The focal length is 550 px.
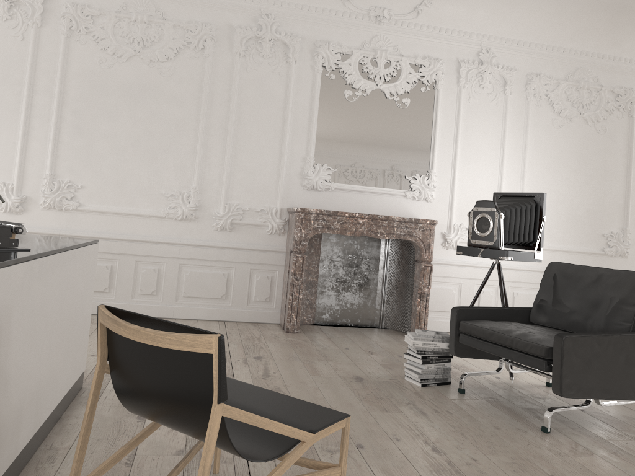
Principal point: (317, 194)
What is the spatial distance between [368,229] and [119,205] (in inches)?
99.9

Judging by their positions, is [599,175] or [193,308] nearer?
[193,308]

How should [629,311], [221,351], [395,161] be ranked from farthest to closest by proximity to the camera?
[395,161] → [629,311] → [221,351]

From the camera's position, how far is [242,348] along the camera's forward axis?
4596 mm

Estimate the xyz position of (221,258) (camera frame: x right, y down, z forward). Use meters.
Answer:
(-1.01, 0.67, 5.72)

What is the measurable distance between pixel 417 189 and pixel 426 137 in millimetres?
602

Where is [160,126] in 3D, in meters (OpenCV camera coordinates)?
(-1.63, -0.70, 5.67)

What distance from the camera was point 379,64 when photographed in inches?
242

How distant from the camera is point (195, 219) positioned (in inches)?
224

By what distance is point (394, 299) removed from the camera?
6.07m

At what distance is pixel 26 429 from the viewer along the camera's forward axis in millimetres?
2210

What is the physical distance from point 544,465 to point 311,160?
3837 millimetres

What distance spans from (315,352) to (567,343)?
7.19 feet

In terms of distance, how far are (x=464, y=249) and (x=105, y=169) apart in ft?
11.8

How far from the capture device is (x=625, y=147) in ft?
22.2

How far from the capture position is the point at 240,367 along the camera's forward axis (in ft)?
13.1

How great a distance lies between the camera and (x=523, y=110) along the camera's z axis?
6501mm

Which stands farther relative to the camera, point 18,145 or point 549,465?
point 18,145

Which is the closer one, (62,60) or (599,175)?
(62,60)

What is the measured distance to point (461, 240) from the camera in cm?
625

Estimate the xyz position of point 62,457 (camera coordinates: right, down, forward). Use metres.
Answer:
(-1.09, 1.13, 2.36)

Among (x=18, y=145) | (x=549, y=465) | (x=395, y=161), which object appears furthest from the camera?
(x=395, y=161)

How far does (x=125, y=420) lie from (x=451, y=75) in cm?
502
